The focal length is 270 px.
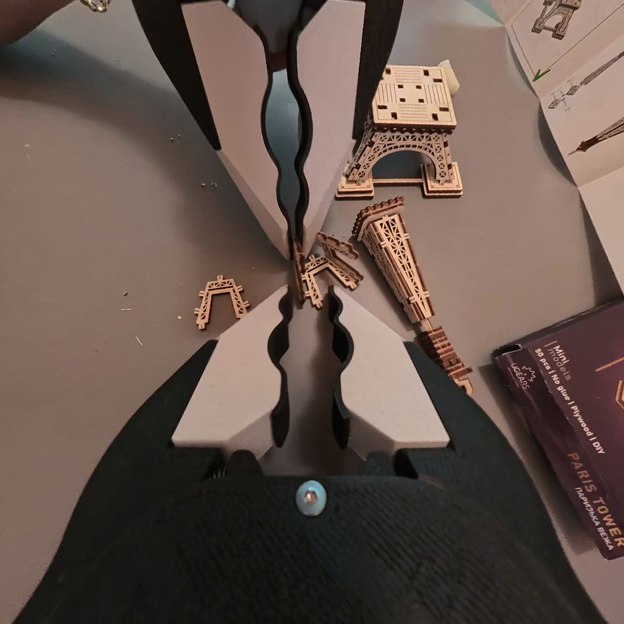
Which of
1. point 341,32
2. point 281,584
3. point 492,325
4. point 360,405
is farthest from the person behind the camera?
point 492,325

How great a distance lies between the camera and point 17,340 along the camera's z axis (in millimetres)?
148

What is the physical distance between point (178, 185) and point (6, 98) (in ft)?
0.525

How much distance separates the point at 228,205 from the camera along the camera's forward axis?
0.175 meters

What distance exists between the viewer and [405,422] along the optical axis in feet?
0.221

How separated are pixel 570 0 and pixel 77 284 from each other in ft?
1.241

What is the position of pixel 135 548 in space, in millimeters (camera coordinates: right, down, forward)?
(-29, 38, 43)

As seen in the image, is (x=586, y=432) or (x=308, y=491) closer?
(x=308, y=491)

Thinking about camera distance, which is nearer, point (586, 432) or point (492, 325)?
point (586, 432)

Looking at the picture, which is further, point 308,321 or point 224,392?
point 308,321

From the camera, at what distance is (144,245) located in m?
0.167

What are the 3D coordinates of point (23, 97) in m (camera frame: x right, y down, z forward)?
(-0.218, -0.162, 0.201)

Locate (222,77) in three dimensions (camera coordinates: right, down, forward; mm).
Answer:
(-33, -86, 98)

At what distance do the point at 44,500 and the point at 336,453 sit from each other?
0.463 feet

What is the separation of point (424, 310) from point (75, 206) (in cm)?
22.8

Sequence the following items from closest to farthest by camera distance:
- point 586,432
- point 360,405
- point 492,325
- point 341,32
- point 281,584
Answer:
point 281,584 → point 360,405 → point 341,32 → point 586,432 → point 492,325

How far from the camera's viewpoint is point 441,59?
0.216 meters

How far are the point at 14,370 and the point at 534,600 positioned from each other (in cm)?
22.0

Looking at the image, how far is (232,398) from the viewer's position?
7.3 cm

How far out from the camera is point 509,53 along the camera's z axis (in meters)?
0.219

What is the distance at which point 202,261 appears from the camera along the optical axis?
0.164 m

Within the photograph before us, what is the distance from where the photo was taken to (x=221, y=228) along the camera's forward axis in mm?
171

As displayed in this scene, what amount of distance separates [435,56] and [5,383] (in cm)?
36.8
